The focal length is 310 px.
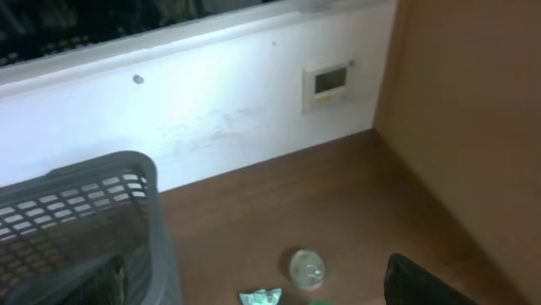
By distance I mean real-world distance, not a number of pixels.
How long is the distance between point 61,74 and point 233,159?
42.9cm

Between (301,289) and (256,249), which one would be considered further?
(256,249)

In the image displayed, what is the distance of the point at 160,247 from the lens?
39.7cm

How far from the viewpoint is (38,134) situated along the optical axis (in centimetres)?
58.1

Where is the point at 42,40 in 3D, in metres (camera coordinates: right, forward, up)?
(-0.450, 0.582, 0.221)

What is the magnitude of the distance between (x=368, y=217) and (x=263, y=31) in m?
0.471

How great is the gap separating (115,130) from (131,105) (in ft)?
0.236

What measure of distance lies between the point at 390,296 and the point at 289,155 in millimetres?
773

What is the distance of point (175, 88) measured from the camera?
0.619 meters

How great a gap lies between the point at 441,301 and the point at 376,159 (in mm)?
811

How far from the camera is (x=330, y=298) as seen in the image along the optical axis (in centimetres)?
60.2

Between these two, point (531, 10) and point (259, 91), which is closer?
point (531, 10)

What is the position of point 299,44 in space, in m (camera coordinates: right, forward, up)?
(0.059, 0.647, 0.226)

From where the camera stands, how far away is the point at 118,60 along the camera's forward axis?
0.539m

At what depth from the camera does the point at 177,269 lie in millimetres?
640

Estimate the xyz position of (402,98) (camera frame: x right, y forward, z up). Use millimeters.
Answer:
(324, 770, 132)

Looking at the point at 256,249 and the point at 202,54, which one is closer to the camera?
the point at 202,54

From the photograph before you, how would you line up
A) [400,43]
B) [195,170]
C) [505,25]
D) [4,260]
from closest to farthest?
1. [505,25]
2. [4,260]
3. [400,43]
4. [195,170]

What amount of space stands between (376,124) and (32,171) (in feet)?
2.858

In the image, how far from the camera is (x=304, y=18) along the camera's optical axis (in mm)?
611

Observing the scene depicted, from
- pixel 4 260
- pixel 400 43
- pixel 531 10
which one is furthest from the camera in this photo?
pixel 400 43

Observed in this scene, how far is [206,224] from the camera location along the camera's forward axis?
0.729m

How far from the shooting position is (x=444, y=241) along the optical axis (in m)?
0.672
